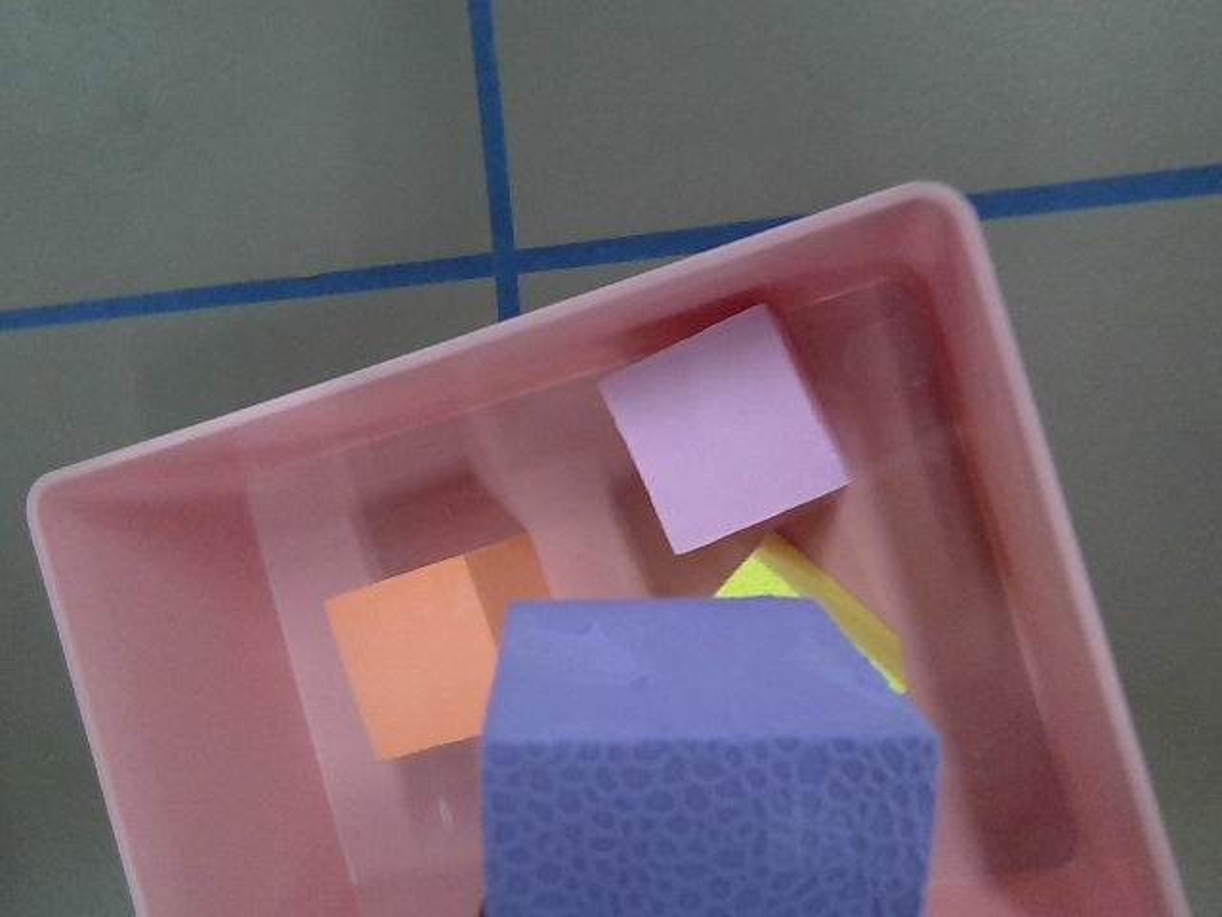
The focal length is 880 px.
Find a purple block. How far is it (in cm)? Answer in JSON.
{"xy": [697, 755], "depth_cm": 9.3}
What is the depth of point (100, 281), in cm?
42.2
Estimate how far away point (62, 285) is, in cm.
42.9
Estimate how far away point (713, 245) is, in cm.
33.9
